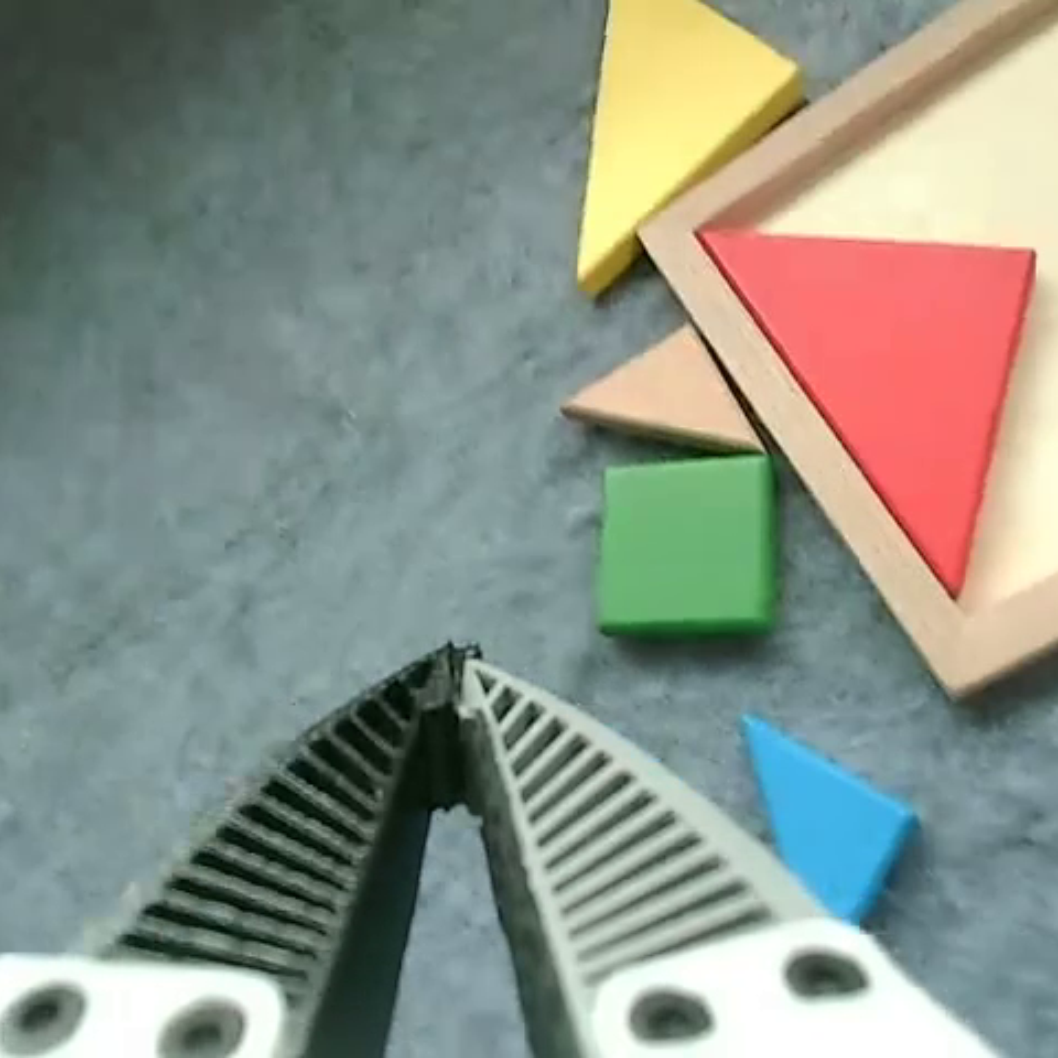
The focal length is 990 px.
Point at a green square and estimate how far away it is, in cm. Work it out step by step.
Pixel: (691, 527)
Opposite edges: (600, 545), (774, 545)
Apparent span = 774 − 600 = 174 px
Physical span ≈ 3.5 cm
Depth = focal length × physical span / apparent span = 990 × 3.5 / 174 = 19.9 cm
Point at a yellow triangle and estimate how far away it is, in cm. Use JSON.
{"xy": [695, 89], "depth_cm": 23.4}
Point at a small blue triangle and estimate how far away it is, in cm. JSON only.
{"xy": [843, 832], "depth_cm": 17.5}
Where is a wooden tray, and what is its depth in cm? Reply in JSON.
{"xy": [1028, 122], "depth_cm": 20.5}
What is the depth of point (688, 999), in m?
0.071
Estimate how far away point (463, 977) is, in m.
0.205
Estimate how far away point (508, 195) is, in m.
0.260
